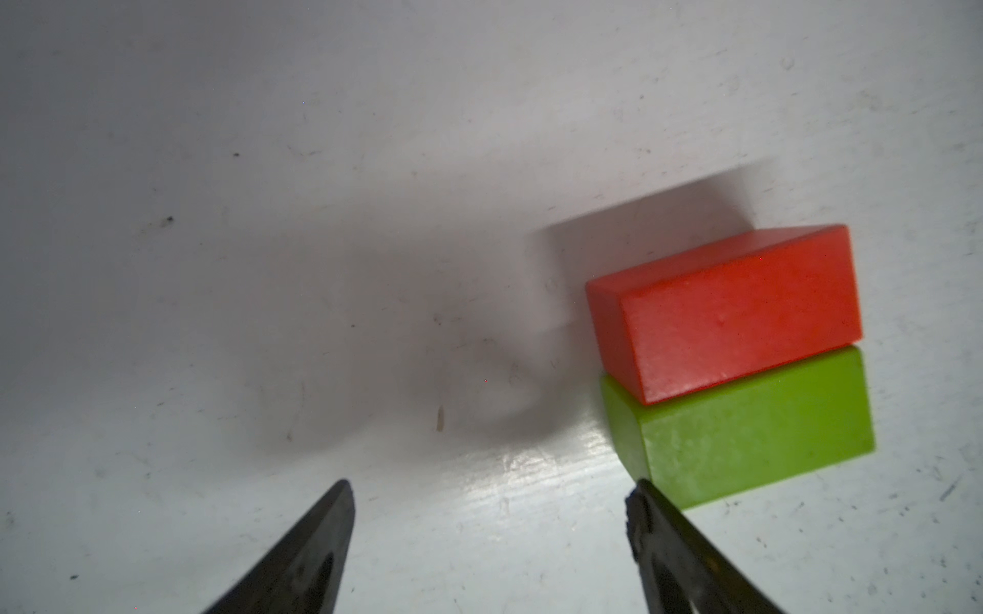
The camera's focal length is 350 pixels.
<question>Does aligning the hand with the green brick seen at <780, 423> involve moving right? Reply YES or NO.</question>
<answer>YES.</answer>
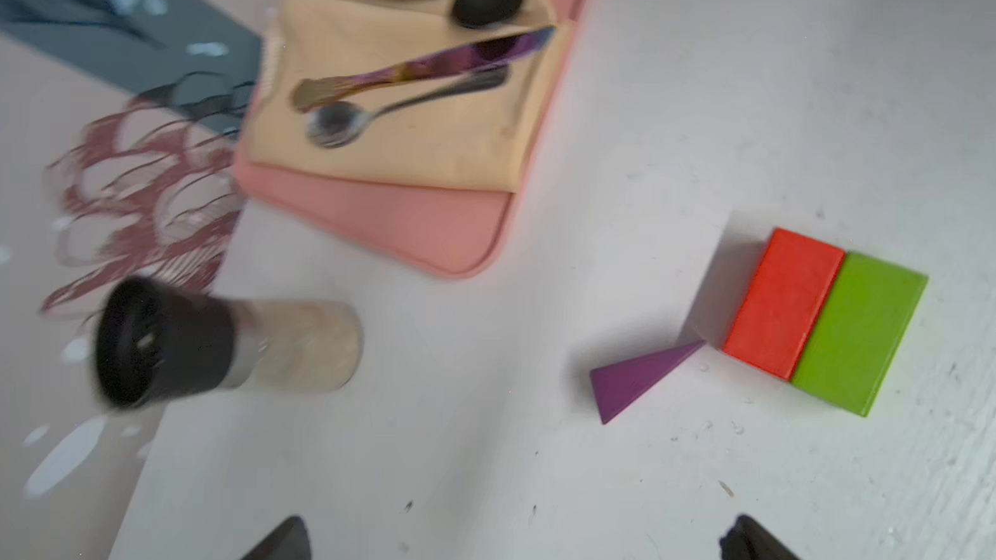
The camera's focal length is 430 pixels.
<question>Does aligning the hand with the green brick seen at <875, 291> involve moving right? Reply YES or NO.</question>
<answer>YES.</answer>
